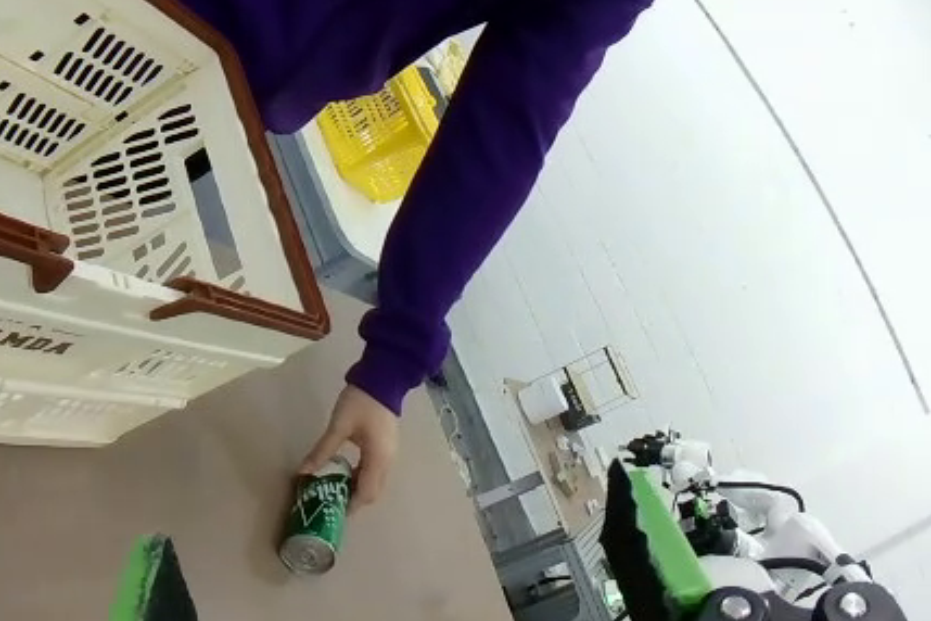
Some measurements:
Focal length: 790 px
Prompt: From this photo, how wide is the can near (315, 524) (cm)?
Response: 5.0 centimeters

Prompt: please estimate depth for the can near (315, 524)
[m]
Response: 0.689 meters

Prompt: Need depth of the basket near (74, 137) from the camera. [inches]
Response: 23.8 inches

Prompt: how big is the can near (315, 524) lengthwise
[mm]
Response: 114 millimeters

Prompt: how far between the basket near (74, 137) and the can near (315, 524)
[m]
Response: 0.394 meters

